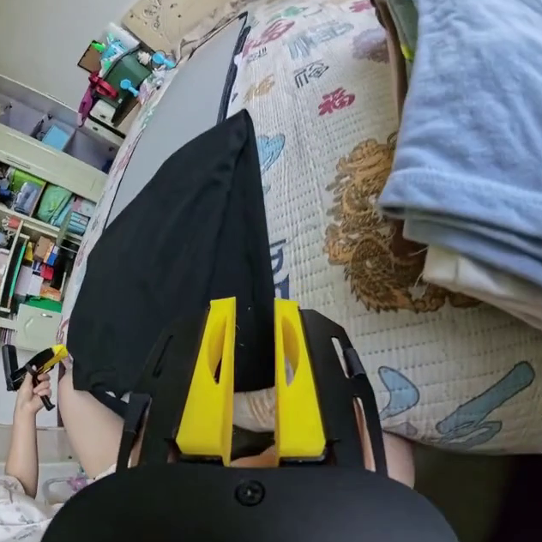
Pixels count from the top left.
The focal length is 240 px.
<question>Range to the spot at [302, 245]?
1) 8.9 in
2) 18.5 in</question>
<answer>1)</answer>
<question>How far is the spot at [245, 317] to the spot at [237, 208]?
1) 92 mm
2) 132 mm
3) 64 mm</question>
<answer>2)</answer>
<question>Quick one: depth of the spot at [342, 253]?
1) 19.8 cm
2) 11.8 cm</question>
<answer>1)</answer>
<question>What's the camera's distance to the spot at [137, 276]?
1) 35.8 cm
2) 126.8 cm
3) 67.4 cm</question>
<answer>1)</answer>
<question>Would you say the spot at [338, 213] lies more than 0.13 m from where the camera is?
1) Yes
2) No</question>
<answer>1)</answer>
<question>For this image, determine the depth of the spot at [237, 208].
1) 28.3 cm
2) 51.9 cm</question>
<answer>1)</answer>
